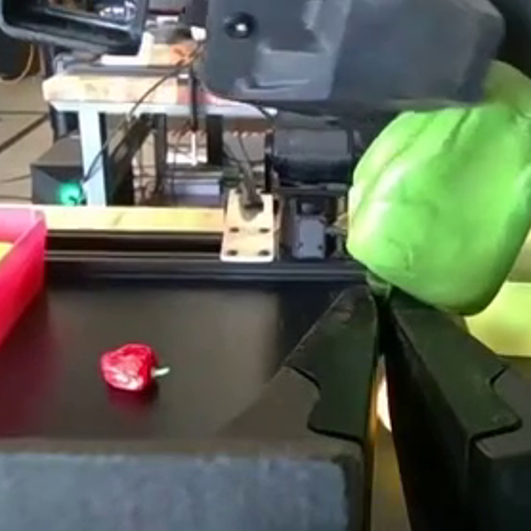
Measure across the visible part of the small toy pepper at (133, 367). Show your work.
True size ≈ 4.1 cm
Edge pixels: (102, 367), (163, 367)
Size in pixels = 163 - 102 = 61 px
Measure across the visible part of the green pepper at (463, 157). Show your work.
True size ≈ 3.8 cm
Edge pixels: (399, 286), (509, 66)
Size in pixels = sqrt((509 - 399)^2 + (286 - 66)^2) = 246 px
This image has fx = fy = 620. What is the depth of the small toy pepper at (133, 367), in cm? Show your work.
Distance from the camera = focal length * true size / size in pixels = 620 * 4.1 / 61 = 41.7 cm
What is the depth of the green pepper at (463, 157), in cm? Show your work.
Distance from the camera = focal length * true size / size in pixels = 620 * 3.8 / 246 = 9.6 cm
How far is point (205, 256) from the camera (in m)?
0.582
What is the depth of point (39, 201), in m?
1.980
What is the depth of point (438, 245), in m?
0.093
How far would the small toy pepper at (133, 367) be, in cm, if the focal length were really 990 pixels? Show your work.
Distance from the camera = focal length * true size / size in pixels = 990 * 4.1 / 61 = 66.5 cm
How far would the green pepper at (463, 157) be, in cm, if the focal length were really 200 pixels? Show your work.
Distance from the camera = focal length * true size / size in pixels = 200 * 3.8 / 246 = 3.1 cm
